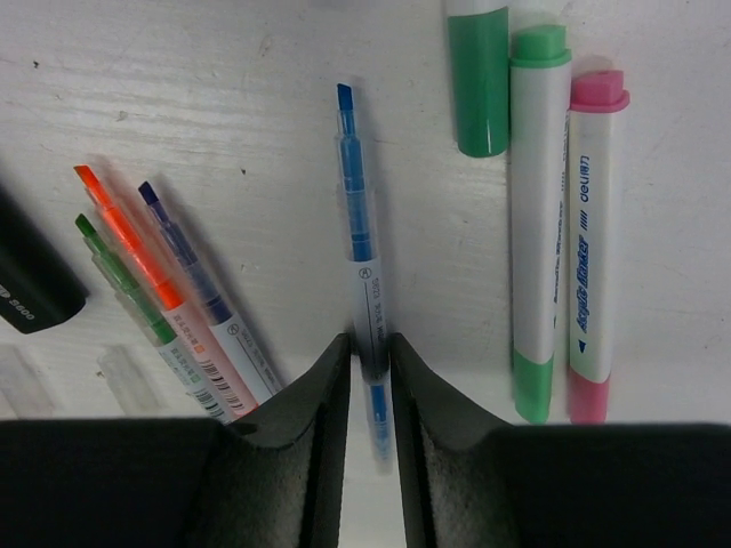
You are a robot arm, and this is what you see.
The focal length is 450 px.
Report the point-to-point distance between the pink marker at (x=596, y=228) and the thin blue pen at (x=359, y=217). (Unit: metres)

Roughly 0.061 meters.

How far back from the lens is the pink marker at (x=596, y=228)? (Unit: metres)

Maybe 0.115 meters.

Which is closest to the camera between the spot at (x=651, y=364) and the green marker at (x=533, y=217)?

That would be the green marker at (x=533, y=217).

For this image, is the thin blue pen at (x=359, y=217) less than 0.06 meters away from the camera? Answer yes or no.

No.

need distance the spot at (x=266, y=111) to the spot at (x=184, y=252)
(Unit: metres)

Around 0.047 meters.

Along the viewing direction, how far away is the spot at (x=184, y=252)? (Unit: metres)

It's roughly 0.128 meters from the lens.

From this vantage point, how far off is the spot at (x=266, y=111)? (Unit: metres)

The depth is 0.110 meters.

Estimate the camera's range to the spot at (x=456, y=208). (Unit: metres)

I'd estimate 0.123 meters.

